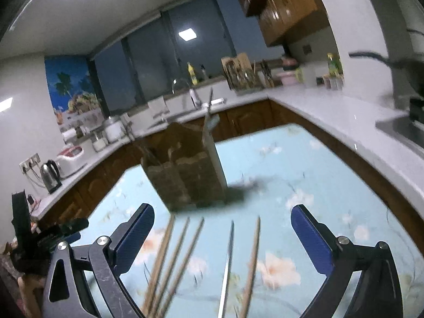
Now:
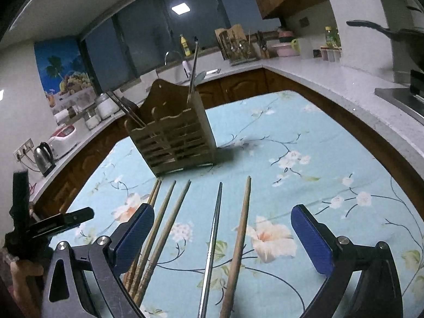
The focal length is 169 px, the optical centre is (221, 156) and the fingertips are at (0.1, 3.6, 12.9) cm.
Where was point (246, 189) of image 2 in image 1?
[256, 228]
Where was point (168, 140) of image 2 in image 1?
[183, 180]
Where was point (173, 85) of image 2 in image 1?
[187, 129]
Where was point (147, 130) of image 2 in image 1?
[163, 170]
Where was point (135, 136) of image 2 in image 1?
[152, 174]
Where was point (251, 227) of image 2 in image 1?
[261, 262]
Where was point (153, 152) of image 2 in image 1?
[167, 189]
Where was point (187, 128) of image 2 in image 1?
[201, 170]
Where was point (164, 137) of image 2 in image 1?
[179, 176]
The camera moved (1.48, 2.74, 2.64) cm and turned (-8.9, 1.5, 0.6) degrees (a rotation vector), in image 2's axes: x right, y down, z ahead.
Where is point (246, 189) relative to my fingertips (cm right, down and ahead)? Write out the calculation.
Match in image 1: (256, 228)
Lens distortion: small
Corrected for the turn = (256, 228) rotated by (8.9, -1.5, -0.6) degrees = (250, 198)
Disparity in y = 198 - 189 = 9 px, too small to triangulate
Depth by eye ≈ 24.5 cm
Right of the camera ≈ 3.8 cm
Down from the camera ≈ 4.9 cm
From the fingertips = (right, down, depth) - fingertips = (3.8, 4.9, 24.5) - (0.1, 3.6, 12.9) = (3.7, 1.3, 11.6) cm
Between the fingers? no
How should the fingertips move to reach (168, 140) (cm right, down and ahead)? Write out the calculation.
Match in image 1: (183, 180)
Lens distortion: too large to triangulate
Depth by eye ≈ 29.9 cm
Right of the camera ≈ -9.7 cm
Down from the camera ≈ -2.9 cm
From the fingertips = (right, down, depth) - fingertips = (-9.7, -2.9, 29.9) - (0.1, 3.6, 12.9) = (-9.8, -6.5, 17.0) cm
Between the fingers? no
